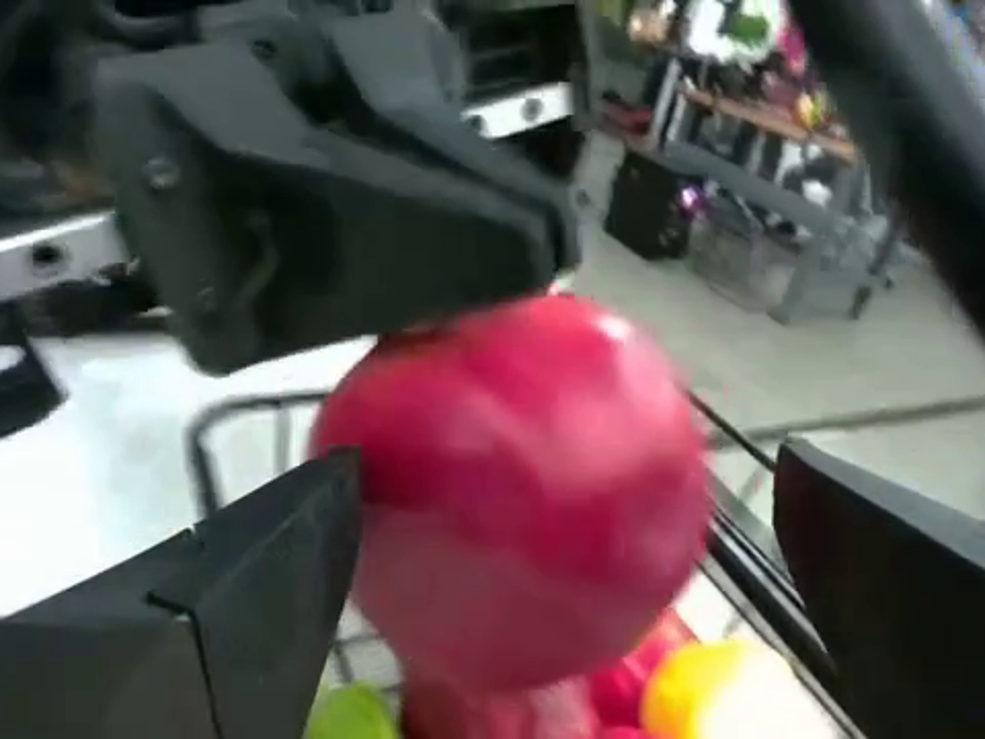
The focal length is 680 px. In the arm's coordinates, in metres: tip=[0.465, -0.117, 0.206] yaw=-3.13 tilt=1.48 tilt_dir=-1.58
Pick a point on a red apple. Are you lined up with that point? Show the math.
Red apple: pixel (516, 483)
Spot straight below the gripper: (587, 482)
Error right in the picture ≈ -0.012 m
Error up in the picture ≈ -0.006 m
Picture right, in the arm's axes = (cos(yaw), sin(yaw)) = (cos(-3.13), sin(-3.13)) = (-1.000, -0.012)
Picture up, in the arm's axes = (-sin(yaw), cos(yaw)) = (0.012, -1.000)
Move = error right × picture right + error up × picture up = -0.012 × (-1.000, -0.012) + (-0.006) × (0.012, -1.000) = (0.012, 0.006) m
Goal = tip + move = (0.465, -0.117) + (0.012, 0.006) = (0.477, -0.111) m
Length of the move = √(0.012² + 0.006²) = 0.013 m
Lined up (within 0.02 m)? 0.013 < 0.02, so yes
